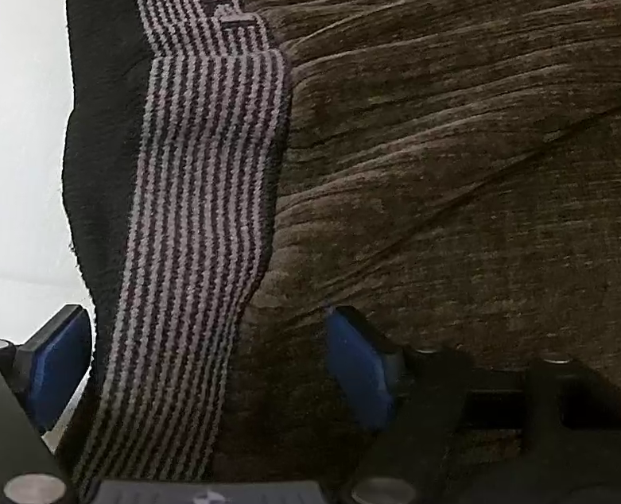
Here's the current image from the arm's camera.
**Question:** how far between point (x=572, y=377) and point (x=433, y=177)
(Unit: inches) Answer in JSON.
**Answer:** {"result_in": 3.1}

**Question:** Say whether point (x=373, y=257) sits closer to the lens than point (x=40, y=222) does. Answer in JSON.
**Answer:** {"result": true}

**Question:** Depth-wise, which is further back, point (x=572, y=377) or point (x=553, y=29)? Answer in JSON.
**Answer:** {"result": "point (x=553, y=29)"}

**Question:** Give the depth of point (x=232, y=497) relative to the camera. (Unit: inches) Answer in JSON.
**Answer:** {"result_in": 2.5}

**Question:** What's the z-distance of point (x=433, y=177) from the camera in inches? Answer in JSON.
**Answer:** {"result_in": 6.3}

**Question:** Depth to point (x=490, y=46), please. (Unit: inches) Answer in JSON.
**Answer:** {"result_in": 6.6}

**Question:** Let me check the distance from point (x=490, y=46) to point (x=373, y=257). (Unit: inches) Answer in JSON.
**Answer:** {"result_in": 2.9}

